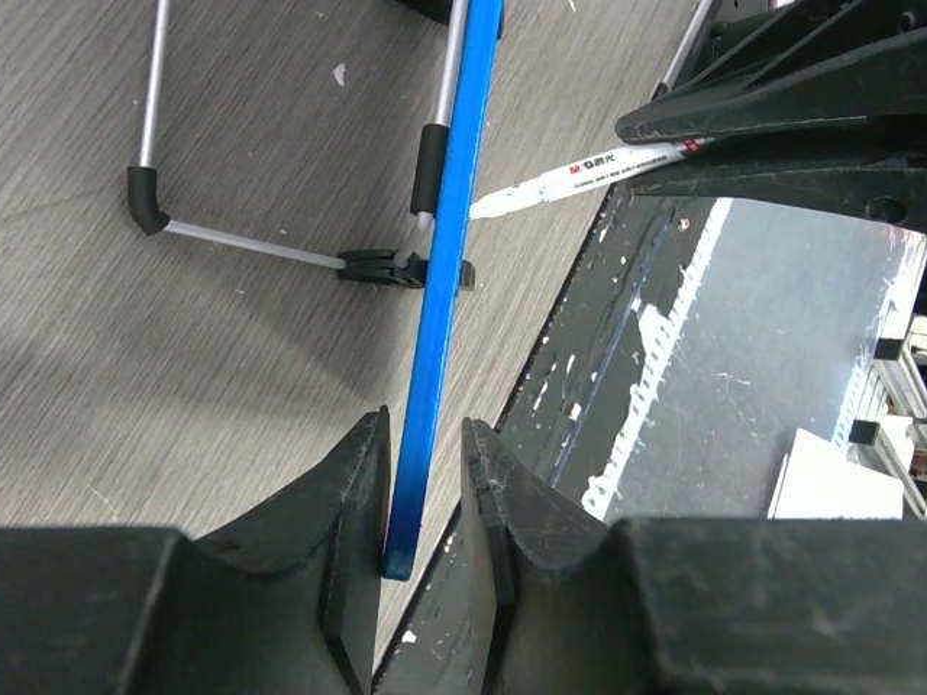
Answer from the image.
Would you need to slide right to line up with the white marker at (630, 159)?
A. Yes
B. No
A
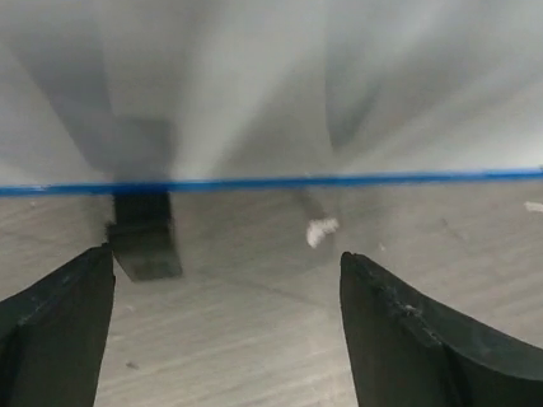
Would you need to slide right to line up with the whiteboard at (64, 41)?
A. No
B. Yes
A
